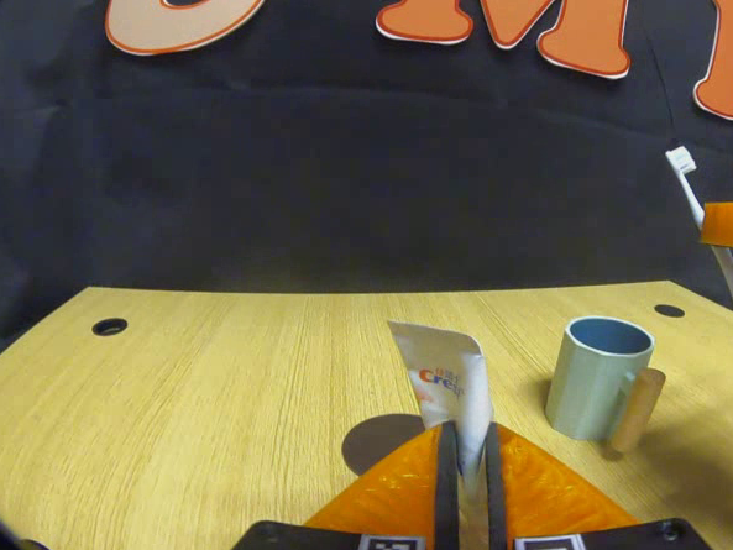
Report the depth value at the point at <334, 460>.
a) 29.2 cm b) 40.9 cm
a

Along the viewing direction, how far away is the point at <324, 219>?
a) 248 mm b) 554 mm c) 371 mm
b

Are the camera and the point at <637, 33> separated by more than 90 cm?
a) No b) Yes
a

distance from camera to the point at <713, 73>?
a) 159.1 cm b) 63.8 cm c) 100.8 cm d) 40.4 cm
d

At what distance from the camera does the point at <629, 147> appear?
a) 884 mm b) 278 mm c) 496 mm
c

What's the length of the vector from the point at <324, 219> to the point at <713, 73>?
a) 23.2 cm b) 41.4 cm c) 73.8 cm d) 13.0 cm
c

